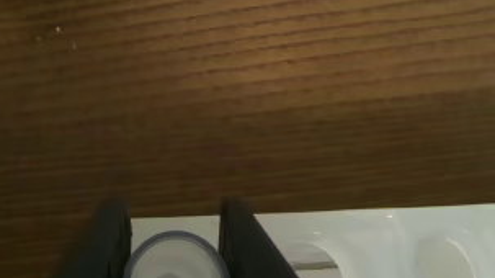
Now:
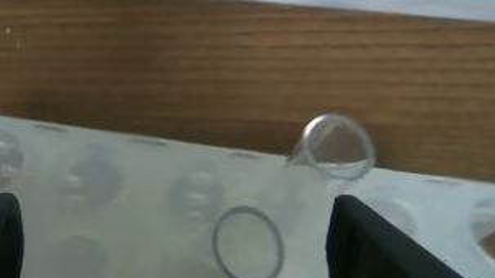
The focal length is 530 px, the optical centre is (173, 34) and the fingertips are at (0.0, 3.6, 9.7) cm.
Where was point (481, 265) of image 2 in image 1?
out of view
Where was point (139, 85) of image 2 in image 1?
[228, 76]
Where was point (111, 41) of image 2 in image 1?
[183, 26]
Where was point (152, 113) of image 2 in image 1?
[251, 108]
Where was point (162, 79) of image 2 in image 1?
[252, 64]
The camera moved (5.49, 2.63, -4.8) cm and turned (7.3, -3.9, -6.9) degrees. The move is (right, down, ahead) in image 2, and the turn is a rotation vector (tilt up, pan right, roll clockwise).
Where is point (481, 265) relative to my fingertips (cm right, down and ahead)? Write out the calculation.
In image 1: out of view, so can't triangulate
Estimated depth ≈ 14.7 cm
Right of the camera = (x - centre x) × depth / focal length = (481 - 173) × 14.7 / 530 = 8.5 cm
Down from the camera = (y - centre y) × depth / focal length = (265 - 34) × 14.7 / 530 = 6.4 cm
Offset = (right, down, depth) - fingertips = (8.5, 6.4, 14.7) - (0.0, 3.6, 9.7) = (8.5, 2.8, 5.0) cm
Between the fingers? no
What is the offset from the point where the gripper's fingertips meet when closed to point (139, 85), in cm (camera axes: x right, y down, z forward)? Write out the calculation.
In image 1: (228, 76)
Lens distortion: small
Without the rotation = (228, 76) rotated by (-7.3, 3.9, 6.9) degrees = (256, 154)
Shift in x = 256 - 139 = 117 px
Pixels from centre = 256 - 173 = 83 px
Depth = (focal length × move right - pixels from centre × move ahead) / shift = (530 × 5.49 - 83 × (-4.8)) / 117 = (2909.7 - (-398.4)) / 117 = 3308.1 / 117 = 28.3 cm
Right of the camera = (x - centre x) × depth / focal length = (139 - 173) × 28.3 / 530 = -1.8 cm
Down from the camera = (y - centre y) × depth / focal length = (85 - 34) × 28.3 / 530 = 2.7 cm
Offset = (right, down, depth) - fingertips = (-1.8, 2.7, 28.3) - (0.0, 3.6, 9.7) = (-1.8, -0.9, 18.6) cm
Between the fingers? no
